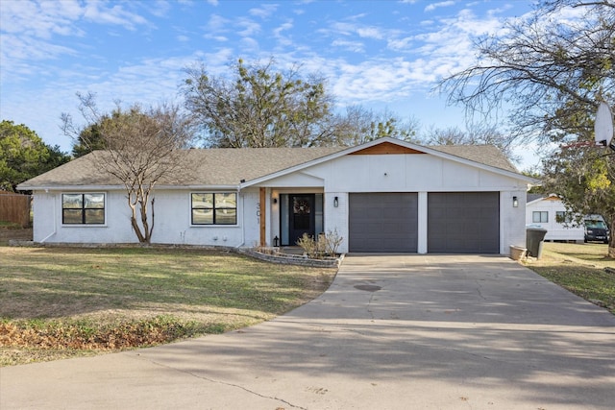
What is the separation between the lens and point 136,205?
712 inches

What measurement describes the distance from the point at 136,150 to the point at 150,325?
11.5 m

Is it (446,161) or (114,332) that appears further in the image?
(446,161)

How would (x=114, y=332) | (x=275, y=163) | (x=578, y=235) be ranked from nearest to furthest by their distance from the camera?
1. (x=114, y=332)
2. (x=275, y=163)
3. (x=578, y=235)

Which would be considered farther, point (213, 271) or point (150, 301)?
point (213, 271)

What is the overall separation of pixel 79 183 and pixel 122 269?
304 inches

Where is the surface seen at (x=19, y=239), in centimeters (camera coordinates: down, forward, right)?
(153, 1978, -1270)

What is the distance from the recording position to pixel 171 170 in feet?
57.4

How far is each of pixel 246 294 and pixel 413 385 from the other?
5.03 metres

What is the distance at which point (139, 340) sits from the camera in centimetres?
596

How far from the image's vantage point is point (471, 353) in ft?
18.0

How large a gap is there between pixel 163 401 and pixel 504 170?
1404 cm

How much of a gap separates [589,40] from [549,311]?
17.9 ft

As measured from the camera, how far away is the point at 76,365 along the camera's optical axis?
16.5 feet

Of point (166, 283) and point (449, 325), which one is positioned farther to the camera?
point (166, 283)

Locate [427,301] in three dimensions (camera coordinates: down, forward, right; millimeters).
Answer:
(1856, 8656, 2311)

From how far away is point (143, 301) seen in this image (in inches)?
311

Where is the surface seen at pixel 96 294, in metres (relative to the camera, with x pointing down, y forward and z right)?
(1.65, 8.30, -3.90)

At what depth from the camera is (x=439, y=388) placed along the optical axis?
4430 mm

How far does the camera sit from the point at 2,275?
10055 millimetres

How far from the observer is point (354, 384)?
4527 mm

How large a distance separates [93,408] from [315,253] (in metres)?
10.6

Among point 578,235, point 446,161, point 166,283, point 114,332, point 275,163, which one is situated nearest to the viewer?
point 114,332
